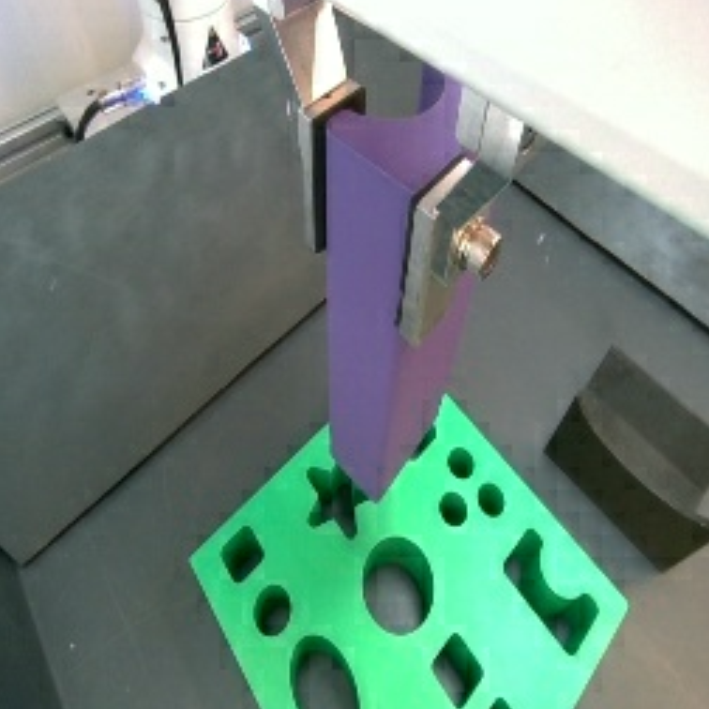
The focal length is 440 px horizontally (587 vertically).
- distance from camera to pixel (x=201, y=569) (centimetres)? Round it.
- approximately 32 centimetres
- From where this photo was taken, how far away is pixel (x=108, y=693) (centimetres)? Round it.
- approximately 33 centimetres
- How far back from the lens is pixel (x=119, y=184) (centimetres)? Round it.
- approximately 35 centimetres
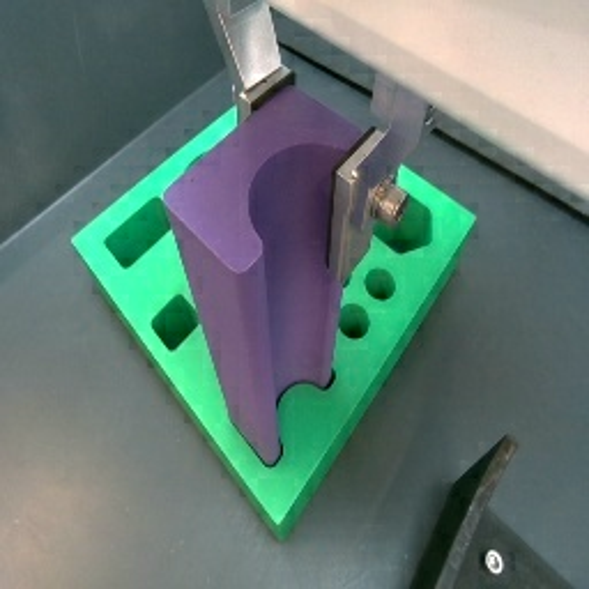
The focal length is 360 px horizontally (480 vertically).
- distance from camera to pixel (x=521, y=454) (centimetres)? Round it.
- approximately 25 centimetres
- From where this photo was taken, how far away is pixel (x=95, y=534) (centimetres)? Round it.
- approximately 23 centimetres
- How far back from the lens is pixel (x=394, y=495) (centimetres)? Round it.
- approximately 24 centimetres
